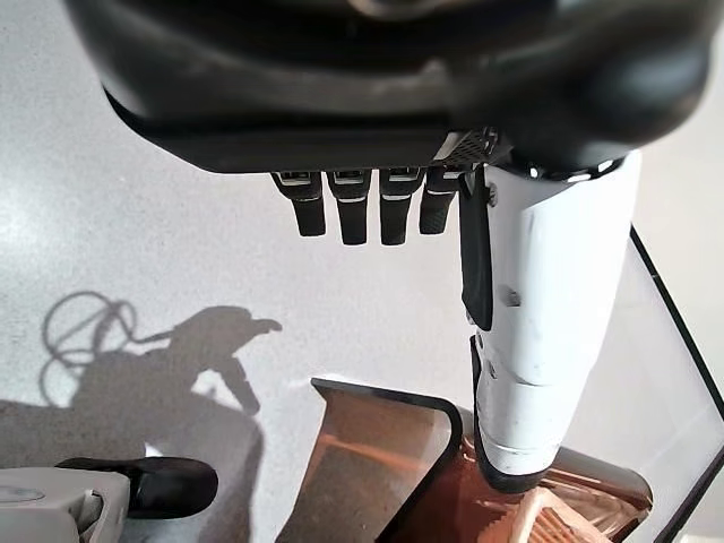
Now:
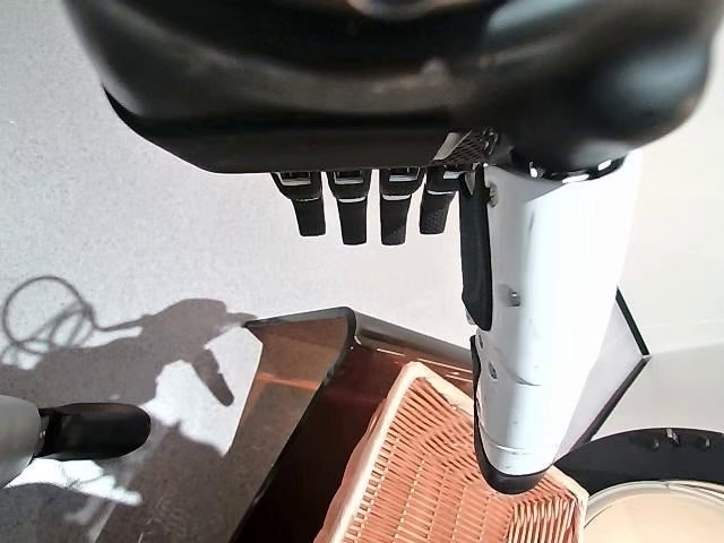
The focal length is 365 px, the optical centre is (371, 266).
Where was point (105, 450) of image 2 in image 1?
[177, 510]
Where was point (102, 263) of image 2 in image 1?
[187, 314]
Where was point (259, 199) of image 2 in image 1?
[331, 253]
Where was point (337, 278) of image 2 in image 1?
[401, 336]
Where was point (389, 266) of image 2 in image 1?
[453, 324]
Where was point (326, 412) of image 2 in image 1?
[421, 518]
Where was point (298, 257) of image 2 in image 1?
[364, 312]
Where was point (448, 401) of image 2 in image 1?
[572, 531]
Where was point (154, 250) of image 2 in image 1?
[234, 302]
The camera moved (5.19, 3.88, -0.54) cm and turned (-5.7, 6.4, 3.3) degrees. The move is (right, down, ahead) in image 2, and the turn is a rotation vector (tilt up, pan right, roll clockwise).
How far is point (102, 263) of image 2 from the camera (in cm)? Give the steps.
Same point in image 1: (187, 314)
Lens distortion: small
Without the rotation = (187, 314) rotated by (5.7, -6.4, -3.3) degrees = (137, 292)
Parallax in x = 137 - 102 = 35 px
Pixels from centre = 137 - 371 = -234 px
Depth = (focal length × move right - pixels from centre × move ahead) / parallax = (365 × 5.19 - (-234) × (-0.54)) / 35 = (1894.35 - 126.36) / 35 = 1767.99 / 35 = 50.5 cm
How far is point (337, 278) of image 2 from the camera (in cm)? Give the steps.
Same point in image 1: (401, 336)
Lens distortion: small
Without the rotation = (401, 336) rotated by (5.7, -6.4, -3.3) degrees = (363, 298)
Parallax in x = 363 - 337 = 26 px
Pixels from centre = 363 - 371 = -8 px
Depth = (focal length × move right - pixels from centre × move ahead) / parallax = (365 × 5.19 - (-8) × (-0.54)) / 26 = (1894.35 - 4.32) / 26 = 1890.03 / 26 = 72.7 cm
